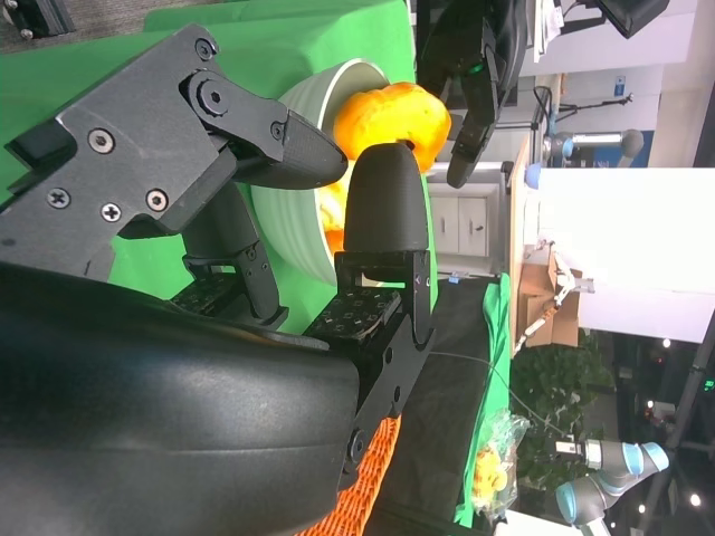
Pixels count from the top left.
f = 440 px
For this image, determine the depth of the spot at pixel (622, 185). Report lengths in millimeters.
approx. 2087 millimeters
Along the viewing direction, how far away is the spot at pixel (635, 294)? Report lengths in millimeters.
approx. 2293 millimeters
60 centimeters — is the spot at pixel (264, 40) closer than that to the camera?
yes
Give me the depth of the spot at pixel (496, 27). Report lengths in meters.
approx. 0.391 meters
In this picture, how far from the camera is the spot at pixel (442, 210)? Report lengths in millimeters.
approx. 2220 millimeters
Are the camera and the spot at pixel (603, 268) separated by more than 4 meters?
no
